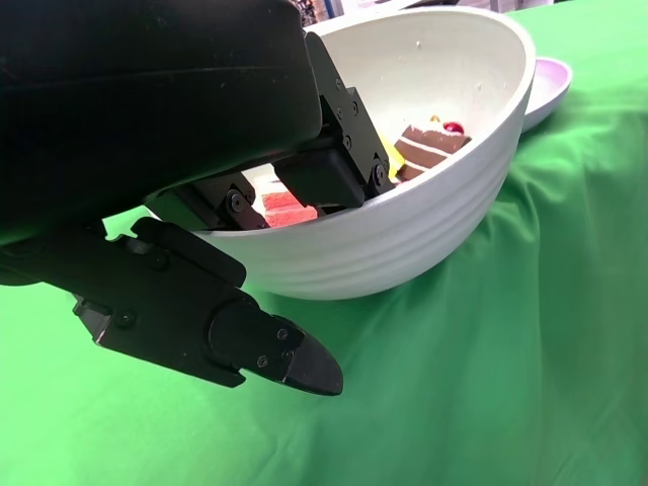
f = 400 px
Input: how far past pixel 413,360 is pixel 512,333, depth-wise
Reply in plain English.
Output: Pixel 512,333 sits 0.03 m further back.
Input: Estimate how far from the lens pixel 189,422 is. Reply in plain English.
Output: Somewhere near 0.19 m.
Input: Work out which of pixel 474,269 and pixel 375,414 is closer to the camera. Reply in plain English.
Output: Pixel 375,414, it seems.
